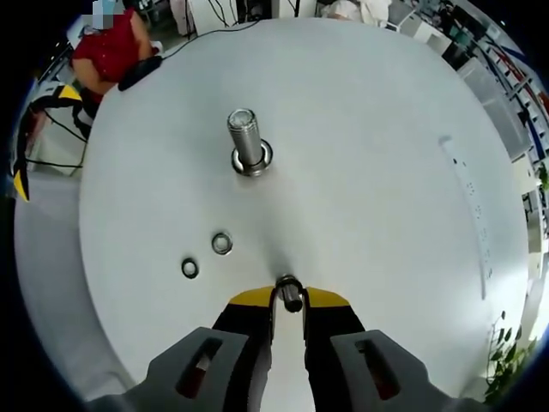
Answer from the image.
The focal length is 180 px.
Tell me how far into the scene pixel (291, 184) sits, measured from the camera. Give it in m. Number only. 0.164
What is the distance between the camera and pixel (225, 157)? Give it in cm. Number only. 16.9
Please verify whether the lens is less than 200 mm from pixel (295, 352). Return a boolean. True
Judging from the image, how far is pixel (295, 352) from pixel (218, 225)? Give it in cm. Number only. 14.0
